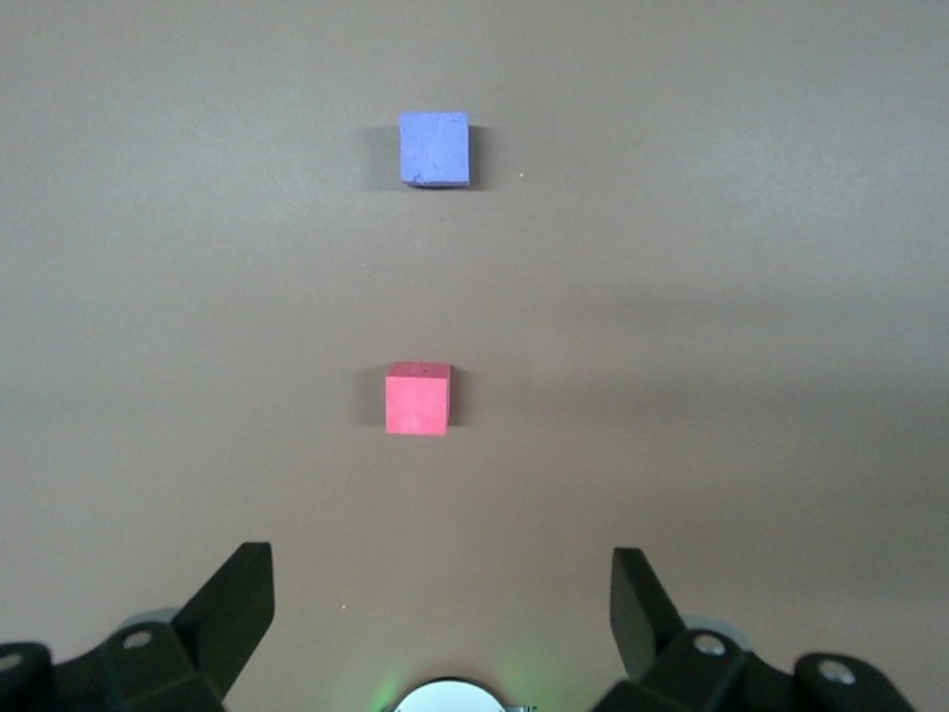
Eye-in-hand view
How far forward along the gripper's axis does the pinkish-red cube at pixel column 420, row 401 sit relative to the gripper's fingertips?
Approximately 399 mm
Does the end effector need a leftward or rightward shift to align with the purple-blue cube at pixel column 435, row 147?
Left
up or down in the picture so the gripper points at the purple-blue cube at pixel column 435, row 147
Up
With respect to the gripper, is the pinkish-red cube at pixel column 420, row 401 located on the left or on the right?
Left
If the end effector travels 900 mm straight along where it's pointed, does it stop short of the purple-blue cube at pixel column 435, row 147? Yes or no?
No
